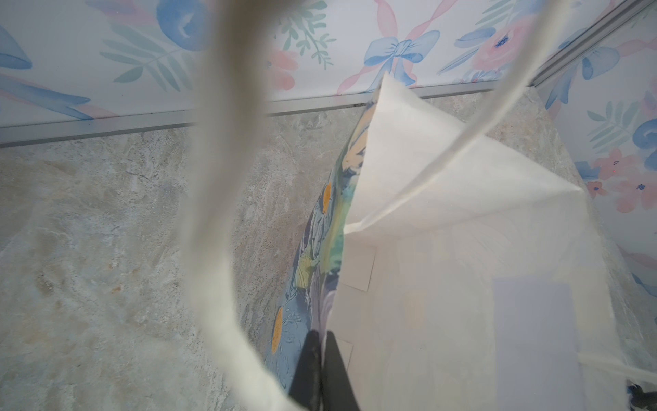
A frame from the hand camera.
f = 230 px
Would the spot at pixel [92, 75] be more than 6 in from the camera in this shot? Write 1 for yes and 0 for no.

1

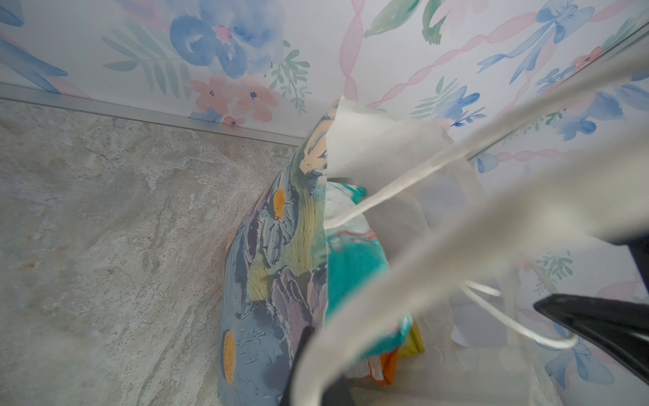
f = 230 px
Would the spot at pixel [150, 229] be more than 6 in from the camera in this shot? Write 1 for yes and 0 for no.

1

